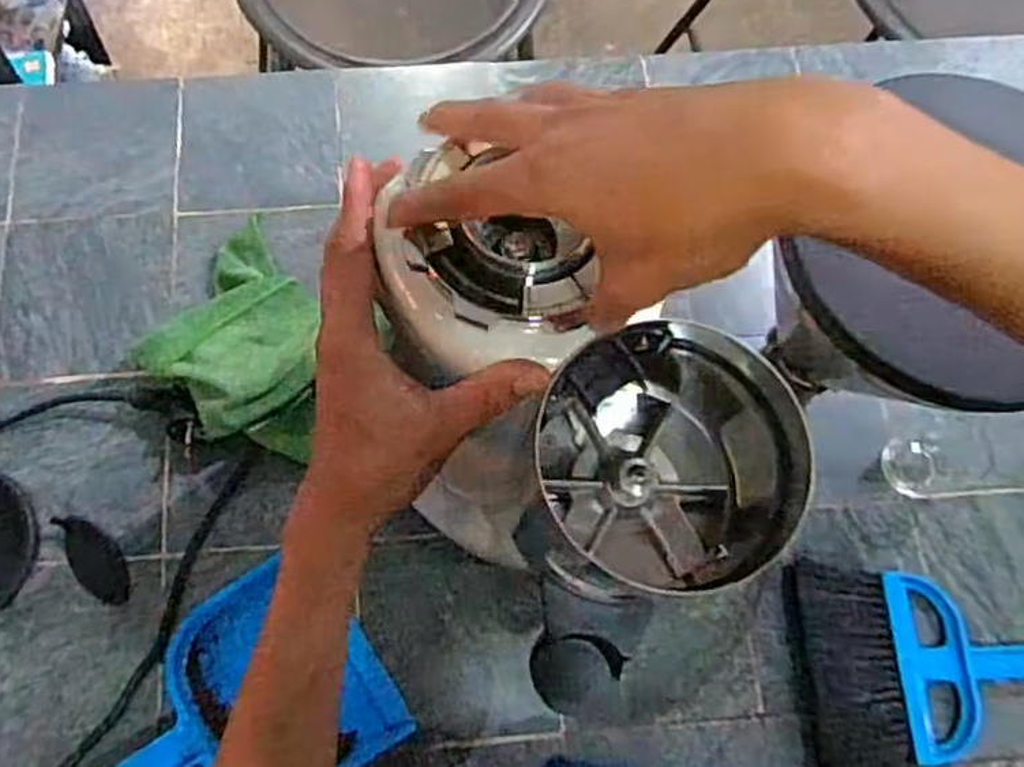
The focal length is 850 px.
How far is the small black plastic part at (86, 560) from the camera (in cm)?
66.1
